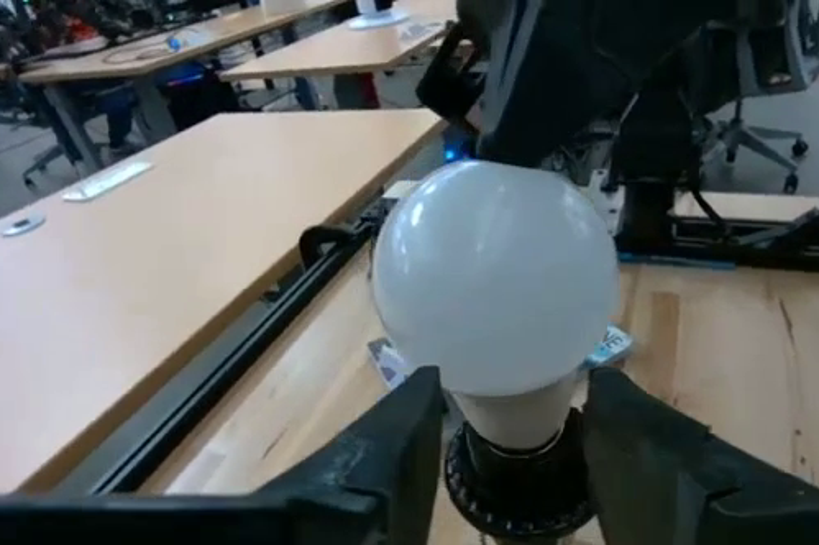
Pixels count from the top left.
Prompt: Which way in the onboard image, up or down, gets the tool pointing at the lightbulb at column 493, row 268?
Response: up

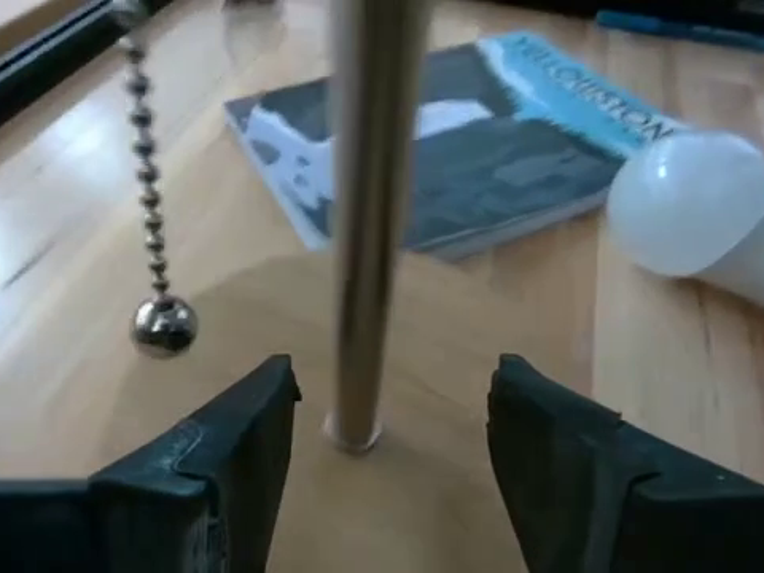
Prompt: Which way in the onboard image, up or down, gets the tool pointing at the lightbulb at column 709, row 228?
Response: up

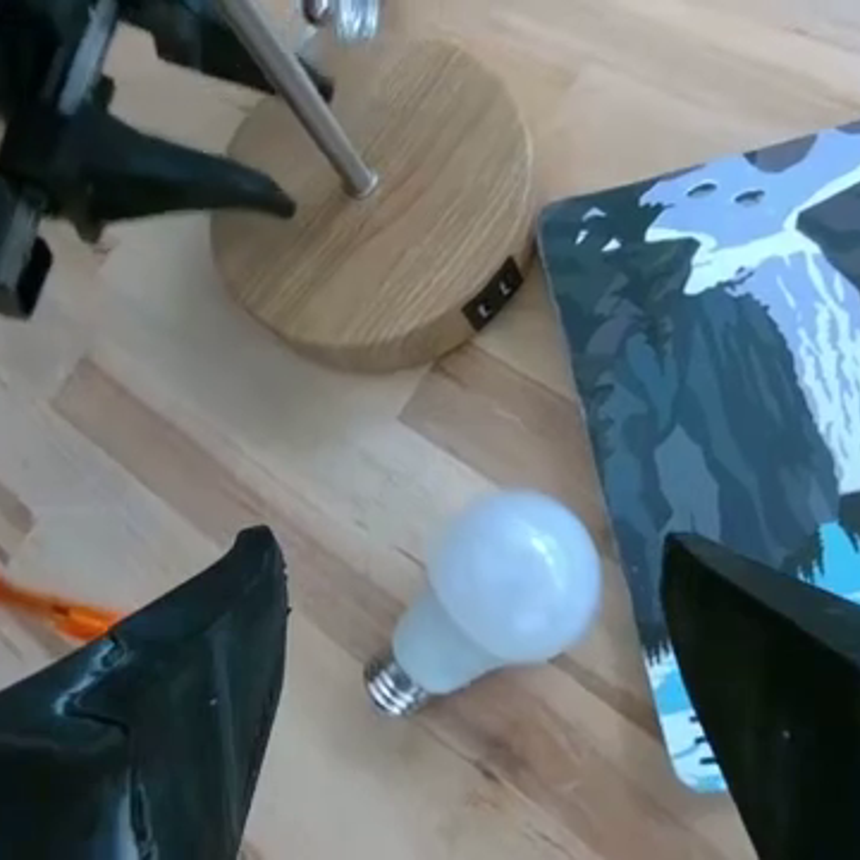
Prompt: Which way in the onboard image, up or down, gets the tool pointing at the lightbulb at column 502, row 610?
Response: down

